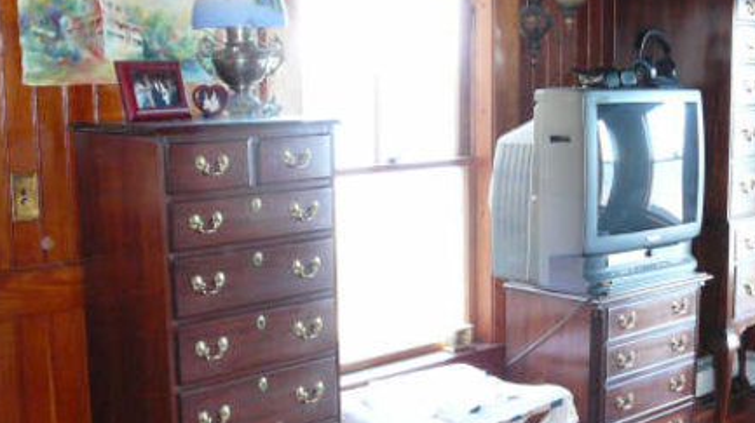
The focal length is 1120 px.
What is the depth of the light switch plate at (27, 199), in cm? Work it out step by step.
Edge pixels: (24, 172), (27, 221)
True size ~ 13.4 cm
Apparent size = sqrt((27 - 24)**2 + (221 - 172)**2) = 49 px
Distance from the camera = focal length * true size / apparent size = 1120 * 13.4 / 49 = 306.3 cm
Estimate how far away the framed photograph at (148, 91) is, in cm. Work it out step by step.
Edge pixels: (120, 91), (187, 91)
True size ~ 18.3 cm
Apparent size = 187 - 120 = 67 px
Distance from the camera = focal length * true size / apparent size = 1120 * 18.3 / 67 = 305.9 cm
